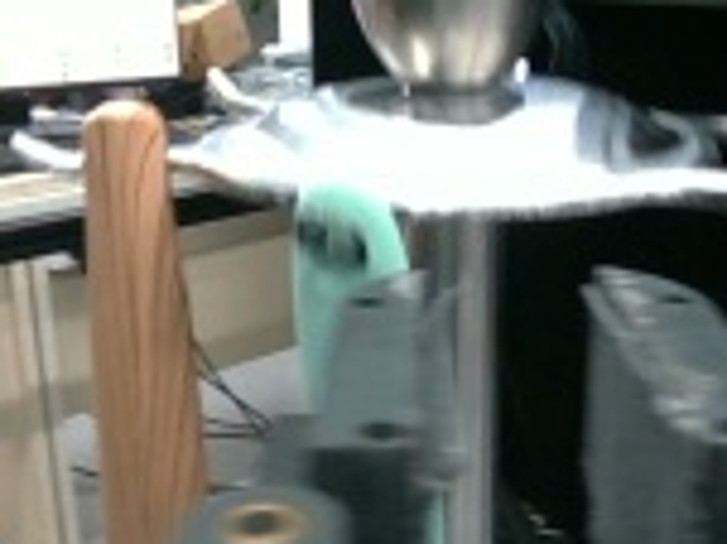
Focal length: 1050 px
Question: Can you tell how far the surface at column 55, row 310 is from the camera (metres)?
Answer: 1.65 meters

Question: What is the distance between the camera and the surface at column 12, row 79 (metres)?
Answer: 1.80 meters

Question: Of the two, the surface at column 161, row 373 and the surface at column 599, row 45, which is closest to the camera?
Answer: the surface at column 161, row 373

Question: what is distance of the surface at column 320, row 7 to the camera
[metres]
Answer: 1.42 meters

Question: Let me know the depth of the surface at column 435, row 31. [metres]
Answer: 0.16 meters

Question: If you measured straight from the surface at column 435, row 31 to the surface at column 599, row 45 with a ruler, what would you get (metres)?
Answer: 1.27 meters

